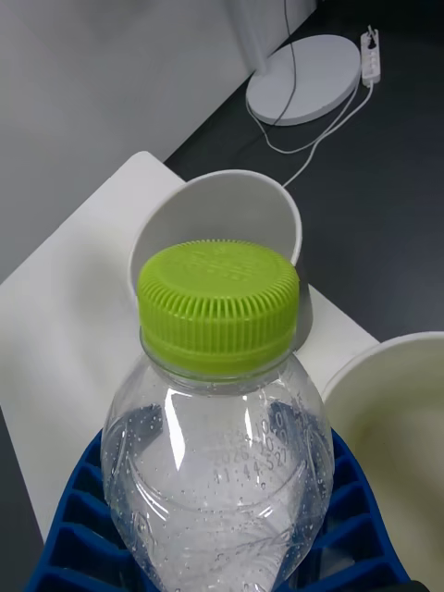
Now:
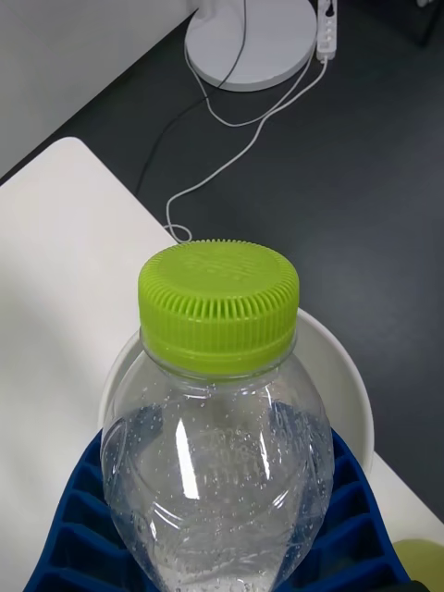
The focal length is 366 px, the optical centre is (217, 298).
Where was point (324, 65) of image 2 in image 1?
[370, 88]
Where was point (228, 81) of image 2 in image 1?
[283, 118]
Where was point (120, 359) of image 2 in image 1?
[145, 224]
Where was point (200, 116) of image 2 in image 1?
[260, 150]
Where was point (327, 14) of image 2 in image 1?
[370, 47]
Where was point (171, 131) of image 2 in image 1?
[236, 166]
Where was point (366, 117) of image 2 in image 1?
[415, 124]
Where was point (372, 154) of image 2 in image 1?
[423, 155]
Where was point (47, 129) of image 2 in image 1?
hidden
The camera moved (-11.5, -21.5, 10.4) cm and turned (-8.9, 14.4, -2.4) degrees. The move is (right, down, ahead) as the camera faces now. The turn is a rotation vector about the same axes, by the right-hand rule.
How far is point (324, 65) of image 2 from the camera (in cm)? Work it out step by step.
In image 1: (370, 88)
Lens distortion: too large to triangulate
Estimated depth ≈ 150.8 cm
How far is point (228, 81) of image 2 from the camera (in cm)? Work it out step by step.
In image 1: (283, 118)
Lens distortion: small
Without the rotation = (283, 118) rotated by (8.9, -14.4, 2.4) degrees = (201, 46)
Shift in y = 46 - 81 = -35 px
Pixels from centre = 46 - 298 = -252 px
Depth = (focal length · move down - pixels from centre · move ahead) / shift = (366 · (-21.5) - (-252) · 10.4) / (-35) = (-7869 - (-2620.8)) / (-35) = -5248.2 / (-35) = 149.9 cm
